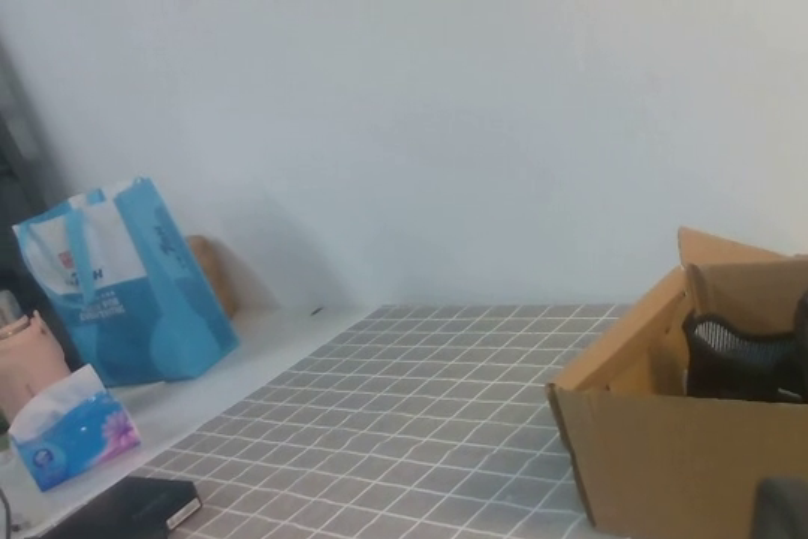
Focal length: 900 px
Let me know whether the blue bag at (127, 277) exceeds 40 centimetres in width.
No.

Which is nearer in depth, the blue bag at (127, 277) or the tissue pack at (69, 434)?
tissue pack

